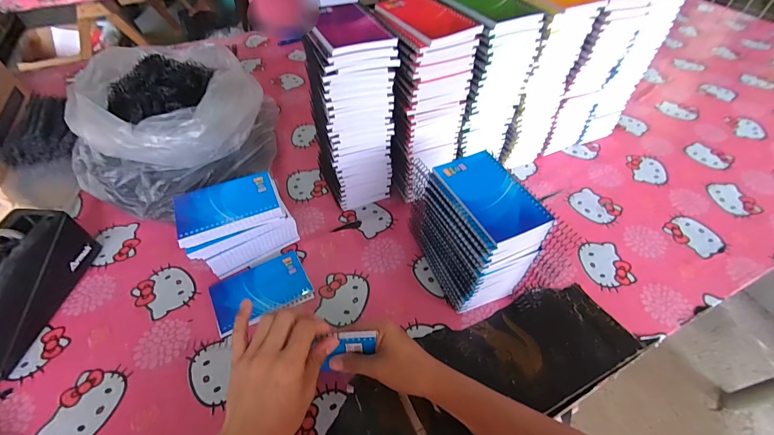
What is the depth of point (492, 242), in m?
0.409
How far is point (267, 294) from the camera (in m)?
0.485
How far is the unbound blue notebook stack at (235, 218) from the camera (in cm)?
50.3
